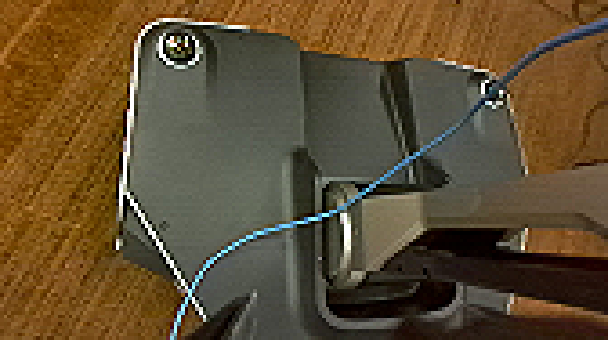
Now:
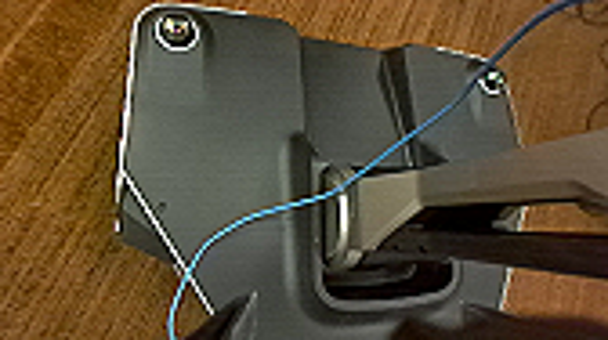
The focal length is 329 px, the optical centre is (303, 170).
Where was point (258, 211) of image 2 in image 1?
[262, 229]
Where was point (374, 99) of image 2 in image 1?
[375, 113]
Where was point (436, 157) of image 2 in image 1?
[437, 171]
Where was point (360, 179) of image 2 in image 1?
[364, 197]
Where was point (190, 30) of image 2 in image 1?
[192, 48]
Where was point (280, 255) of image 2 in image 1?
[282, 272]
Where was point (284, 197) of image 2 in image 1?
[286, 214]
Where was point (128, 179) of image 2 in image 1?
[131, 200]
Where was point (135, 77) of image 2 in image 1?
[139, 95]
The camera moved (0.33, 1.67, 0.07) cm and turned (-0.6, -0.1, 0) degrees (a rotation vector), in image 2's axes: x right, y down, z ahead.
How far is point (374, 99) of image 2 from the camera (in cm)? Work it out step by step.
Same point in image 1: (375, 113)
Lens distortion: small
Without the rotation = (375, 113) rotated by (0.6, 0.1, 0) degrees = (376, 109)
Disparity in y = 109 − 99 = 10 px
Pixels from centre = 109 − 170 = -61 px
Depth = (focal length × move down − pixels from centre × move ahead) / disparity = (329 × 1.67 − (-61) × 0.07) / 10 = (549.43 − (-4.27)) / 10 = 553.7 / 10 = 55.4 cm
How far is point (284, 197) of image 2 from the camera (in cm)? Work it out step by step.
Same point in image 1: (286, 214)
Lens distortion: small
Without the rotation = (286, 214) rotated by (0.6, 0.1, 0) degrees = (287, 210)
Disparity in y = 210 − 197 = 13 px
Pixels from centre = 210 − 170 = 40 px
Depth = (focal length × move down − pixels from centre × move ahead) / disparity = (329 × 1.67 − 40 × 0.07) / 13 = (549.43 − 2.8) / 13 = 546.63 / 13 = 42.0 cm
